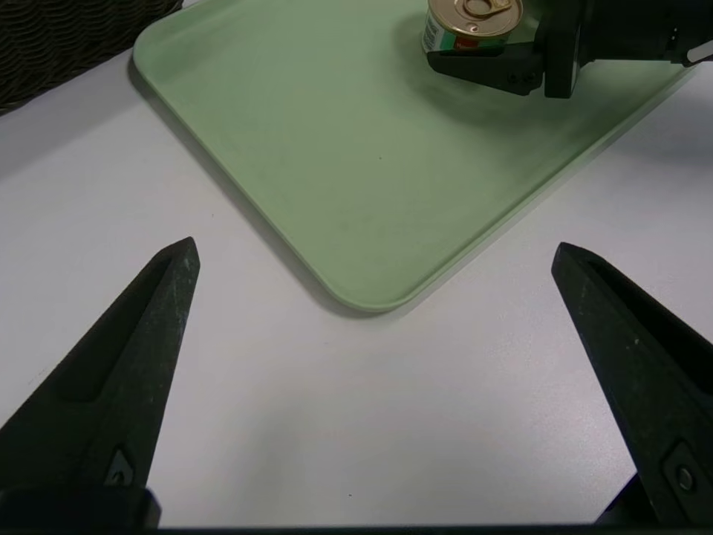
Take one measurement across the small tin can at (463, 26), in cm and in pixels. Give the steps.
Physical size: about 6.1 cm
Opposite edges: (425, 26), (515, 26)
Size in the image = 515 - 425 = 90 px
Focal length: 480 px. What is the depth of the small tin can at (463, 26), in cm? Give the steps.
Distance from the camera = focal length * physical size / size in the image = 480 * 6.1 / 90 = 32.5 cm
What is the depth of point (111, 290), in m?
0.27
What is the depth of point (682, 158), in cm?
32.9
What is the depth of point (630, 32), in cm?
27.9
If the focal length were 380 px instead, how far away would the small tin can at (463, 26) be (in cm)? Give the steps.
Distance from the camera = focal length * physical size / size in the image = 380 * 6.1 / 90 = 25.8 cm
